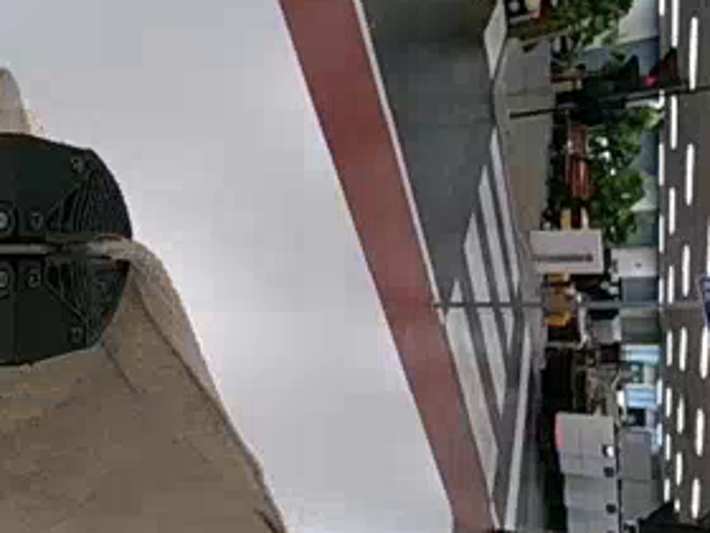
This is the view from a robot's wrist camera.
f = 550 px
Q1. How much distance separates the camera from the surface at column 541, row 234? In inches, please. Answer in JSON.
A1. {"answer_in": 312.6}

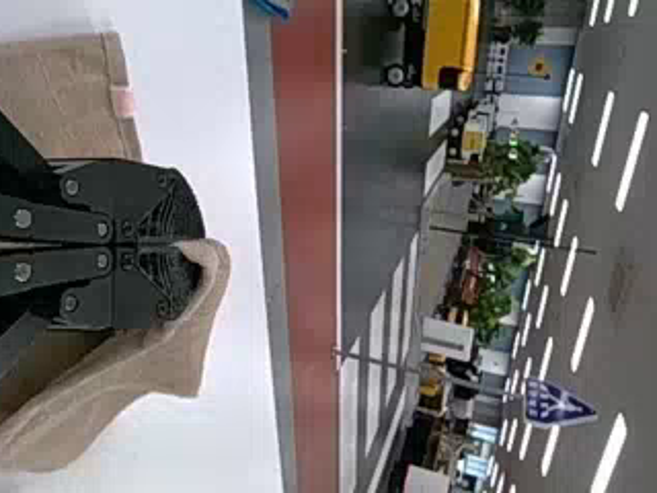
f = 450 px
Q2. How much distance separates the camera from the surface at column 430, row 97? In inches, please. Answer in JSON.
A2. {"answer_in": 243.4}

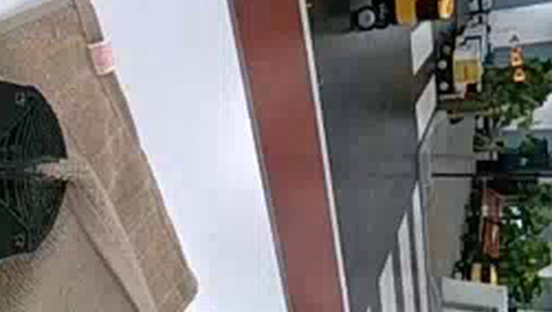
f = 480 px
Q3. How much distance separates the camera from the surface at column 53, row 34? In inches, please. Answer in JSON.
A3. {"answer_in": 14.3}

